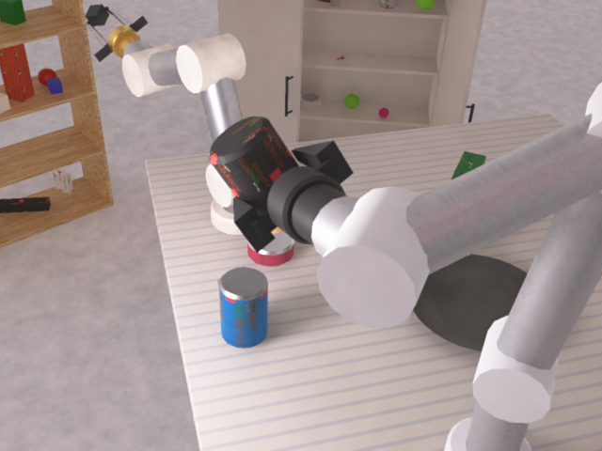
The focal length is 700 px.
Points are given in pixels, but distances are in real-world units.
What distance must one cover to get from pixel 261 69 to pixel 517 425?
2052 mm

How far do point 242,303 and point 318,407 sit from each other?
0.608ft

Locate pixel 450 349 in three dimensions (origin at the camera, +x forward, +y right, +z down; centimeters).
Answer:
(110.3, 23.3, 19.5)

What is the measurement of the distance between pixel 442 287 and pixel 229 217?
0.407m

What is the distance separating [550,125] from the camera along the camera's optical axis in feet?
5.593

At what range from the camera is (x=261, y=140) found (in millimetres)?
764

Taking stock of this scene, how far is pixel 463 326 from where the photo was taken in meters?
1.140

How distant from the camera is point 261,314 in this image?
1057mm

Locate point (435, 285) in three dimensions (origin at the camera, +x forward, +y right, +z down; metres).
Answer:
(1.212, 0.230, 0.103)

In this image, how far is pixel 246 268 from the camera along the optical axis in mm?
1074

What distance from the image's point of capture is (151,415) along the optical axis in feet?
6.520

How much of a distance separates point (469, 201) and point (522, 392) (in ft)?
0.999

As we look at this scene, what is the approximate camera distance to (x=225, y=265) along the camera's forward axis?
1247 mm

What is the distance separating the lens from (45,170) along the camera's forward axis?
2527 millimetres

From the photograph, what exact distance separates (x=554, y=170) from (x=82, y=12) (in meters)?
2.090

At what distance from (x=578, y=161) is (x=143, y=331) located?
6.117 ft

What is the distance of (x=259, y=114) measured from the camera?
279.1cm

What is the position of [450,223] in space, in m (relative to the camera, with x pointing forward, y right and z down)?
(0.575, 0.121, -0.002)
